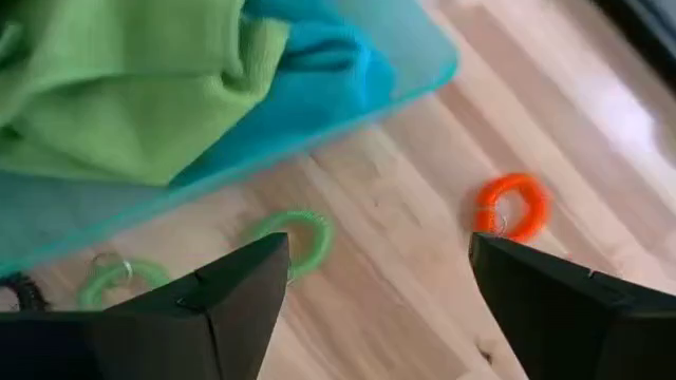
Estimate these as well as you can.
From the camera, how far is the spot at pixel <594, 26>, in inches? 9.5
Please compare the spot at pixel <228, 343> and the spot at pixel <367, 122> and say which is nearer to the camera. spot at pixel <228, 343>
From the camera's viewpoint, is the spot at pixel <613, 287> closer in than the spot at pixel <228, 173>? Answer yes or no. yes
Looking at this photo, what's the depth of the spot at pixel <448, 358>, in inches? 8.2
The spot at pixel <311, 160> is how far from the camera, in inches? 8.2
Could you tell me how far apart the spot at pixel <311, 160> and the spot at pixel <228, 343> really are, in inches? 5.9
How much is the distance from the spot at pixel <613, 287> to the spot at pixel <594, 26>, in inches? 10.1
